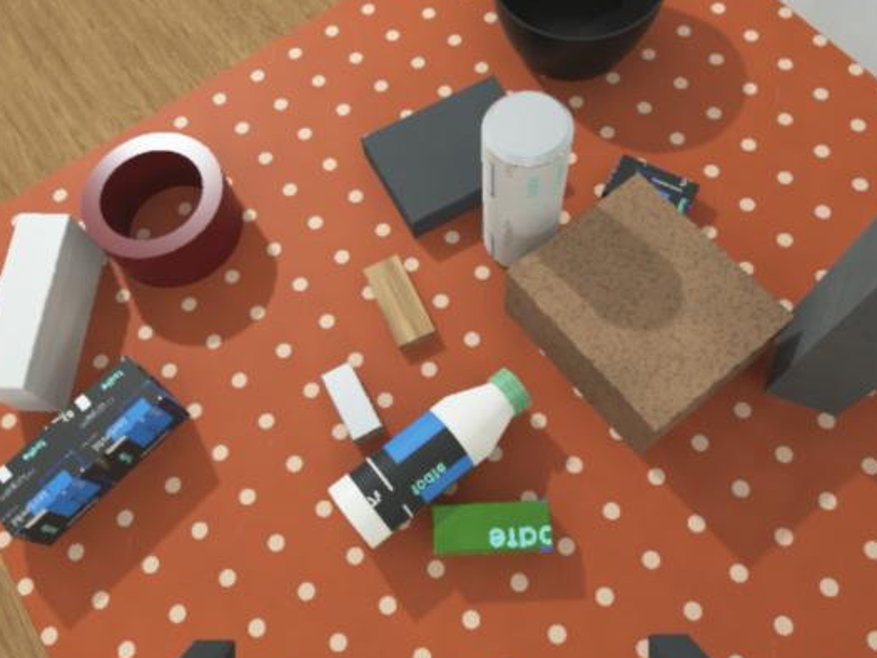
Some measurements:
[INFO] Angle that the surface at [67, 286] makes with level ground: 90°
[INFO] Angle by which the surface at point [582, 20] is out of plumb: 90°
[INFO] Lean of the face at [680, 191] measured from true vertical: 90°
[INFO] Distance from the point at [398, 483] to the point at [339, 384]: 9.2 cm
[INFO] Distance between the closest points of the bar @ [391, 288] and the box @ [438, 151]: 2.1 cm
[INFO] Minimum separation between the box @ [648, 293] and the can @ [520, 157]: 1.0 cm
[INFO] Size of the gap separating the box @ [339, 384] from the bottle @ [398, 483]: 1.6 cm
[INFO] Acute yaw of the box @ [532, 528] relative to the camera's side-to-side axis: 2°
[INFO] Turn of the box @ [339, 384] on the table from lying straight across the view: 62°
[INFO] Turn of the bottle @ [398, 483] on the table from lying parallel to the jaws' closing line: 38°
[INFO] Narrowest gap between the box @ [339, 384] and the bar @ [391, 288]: 3.5 cm
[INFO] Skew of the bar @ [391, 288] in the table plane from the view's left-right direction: 66°
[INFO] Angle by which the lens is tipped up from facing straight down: 23°
